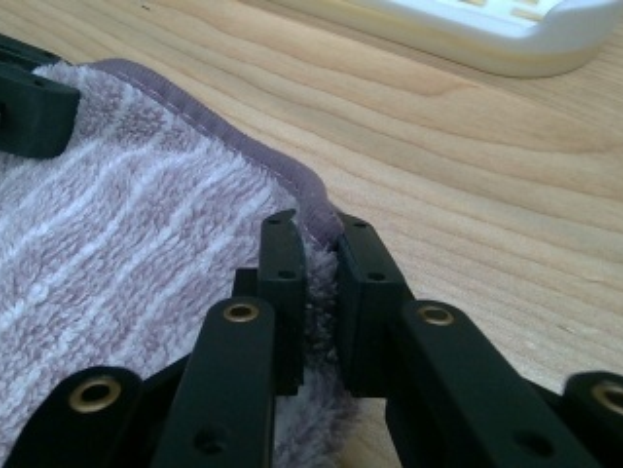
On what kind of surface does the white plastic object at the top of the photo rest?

The white plastic object rests on a light surface with a wood grain pattern.

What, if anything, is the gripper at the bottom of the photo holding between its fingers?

The gripper is holding the edge of a fluffy striped towel between its fingers.

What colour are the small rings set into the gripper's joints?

Gold or brass

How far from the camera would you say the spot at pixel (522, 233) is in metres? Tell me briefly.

Roughly 0.123 meters.

